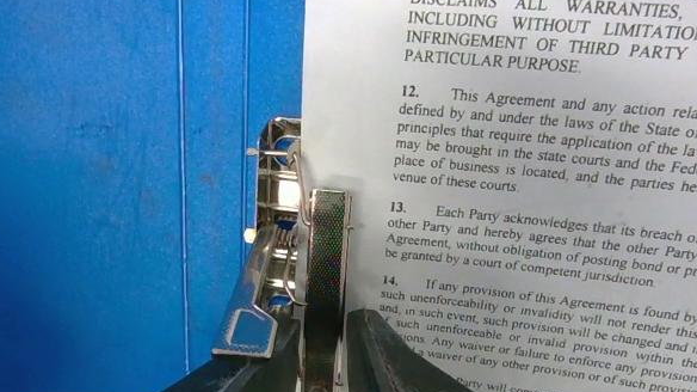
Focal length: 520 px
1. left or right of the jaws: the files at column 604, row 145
right
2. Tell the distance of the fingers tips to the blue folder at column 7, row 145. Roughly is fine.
roughly 11 centimeters
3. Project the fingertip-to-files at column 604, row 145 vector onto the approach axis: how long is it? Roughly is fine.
roughly 2 centimeters
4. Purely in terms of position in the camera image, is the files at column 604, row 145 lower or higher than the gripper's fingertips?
higher
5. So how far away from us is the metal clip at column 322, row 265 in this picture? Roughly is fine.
roughly 15 centimeters
